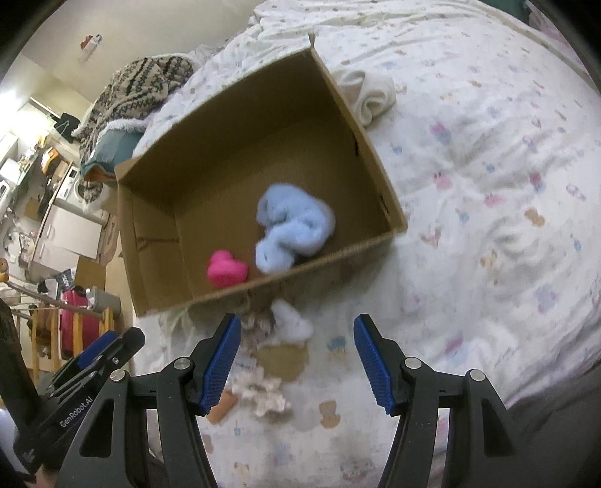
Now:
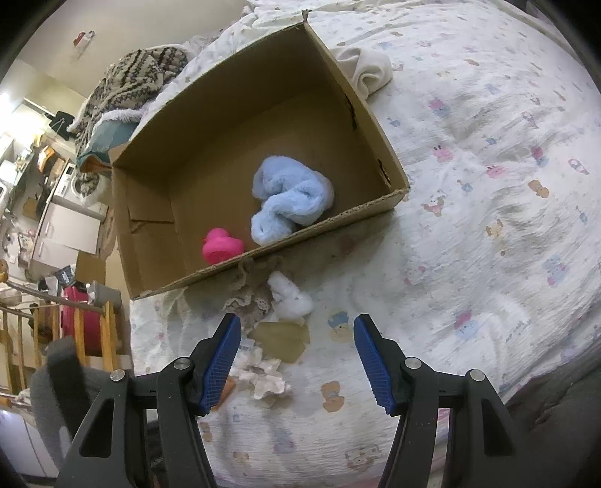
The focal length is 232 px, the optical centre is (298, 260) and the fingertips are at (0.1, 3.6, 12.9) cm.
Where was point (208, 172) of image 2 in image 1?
[213, 193]
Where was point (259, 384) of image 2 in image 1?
[261, 402]
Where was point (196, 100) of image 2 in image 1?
[201, 122]
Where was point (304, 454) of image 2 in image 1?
[302, 466]
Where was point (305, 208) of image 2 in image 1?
[308, 240]
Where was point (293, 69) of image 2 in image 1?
[298, 94]
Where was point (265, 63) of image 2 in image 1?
[271, 87]
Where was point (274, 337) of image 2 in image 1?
[276, 359]
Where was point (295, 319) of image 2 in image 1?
[295, 342]
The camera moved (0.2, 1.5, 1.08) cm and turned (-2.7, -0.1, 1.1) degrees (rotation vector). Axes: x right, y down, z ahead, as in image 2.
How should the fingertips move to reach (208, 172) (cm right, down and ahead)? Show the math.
In image 1: (213, 193)
Lens distortion: too large to triangulate
Estimated depth ≈ 27.7 cm
Right of the camera ≈ -12.1 cm
Down from the camera ≈ -11.8 cm
From the fingertips = (right, down, depth) - fingertips = (-12.1, -11.8, 27.7) - (0.1, 3.6, 12.9) = (-12.2, -15.4, 14.8) cm
Would closing now pinch that exact spot? no
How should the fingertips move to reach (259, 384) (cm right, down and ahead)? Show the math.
In image 1: (261, 402)
Lens distortion: too large to triangulate
Estimated depth ≈ 17.7 cm
Right of the camera ≈ -3.4 cm
Down from the camera ≈ 10.7 cm
From the fingertips = (right, down, depth) - fingertips = (-3.4, 10.7, 17.7) - (0.1, 3.6, 12.9) = (-3.5, 7.1, 4.8) cm
Would closing now pinch that exact spot? no
